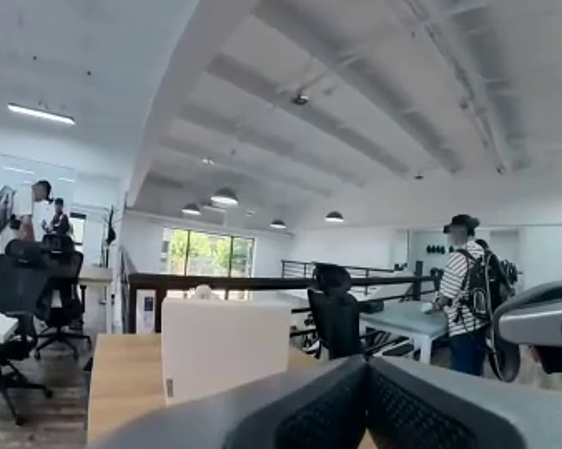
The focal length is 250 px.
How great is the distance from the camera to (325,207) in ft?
24.522

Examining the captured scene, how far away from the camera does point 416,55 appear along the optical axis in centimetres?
241.9

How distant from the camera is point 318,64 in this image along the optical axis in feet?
10.136

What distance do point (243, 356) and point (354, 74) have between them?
11.713ft

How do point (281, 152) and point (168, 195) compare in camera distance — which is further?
point (168, 195)

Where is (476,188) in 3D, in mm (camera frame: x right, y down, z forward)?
(4467, -919, 4626)

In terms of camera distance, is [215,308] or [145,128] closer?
[215,308]

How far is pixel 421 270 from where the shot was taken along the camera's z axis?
17.655 feet

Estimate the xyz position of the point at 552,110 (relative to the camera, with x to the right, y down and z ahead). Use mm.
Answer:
(3685, -1775, 2028)

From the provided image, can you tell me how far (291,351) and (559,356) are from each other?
106.7cm

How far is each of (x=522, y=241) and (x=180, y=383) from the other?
6210 millimetres

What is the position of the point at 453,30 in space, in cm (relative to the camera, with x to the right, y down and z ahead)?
(156.1, -203.1, 176.3)

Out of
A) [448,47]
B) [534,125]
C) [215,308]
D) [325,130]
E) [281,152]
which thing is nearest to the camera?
[215,308]

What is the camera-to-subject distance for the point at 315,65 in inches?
123.54

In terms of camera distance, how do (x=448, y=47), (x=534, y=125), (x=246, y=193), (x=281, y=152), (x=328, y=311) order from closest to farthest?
1. (x=328, y=311)
2. (x=448, y=47)
3. (x=534, y=125)
4. (x=281, y=152)
5. (x=246, y=193)

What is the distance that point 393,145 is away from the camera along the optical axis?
491.0 cm

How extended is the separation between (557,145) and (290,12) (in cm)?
487.9

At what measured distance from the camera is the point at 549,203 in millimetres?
3264

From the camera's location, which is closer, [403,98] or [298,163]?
[403,98]

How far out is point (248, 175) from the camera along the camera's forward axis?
6986mm

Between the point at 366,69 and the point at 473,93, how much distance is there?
1455 millimetres

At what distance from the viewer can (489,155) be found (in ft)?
11.891

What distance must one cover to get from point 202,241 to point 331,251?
368.1cm
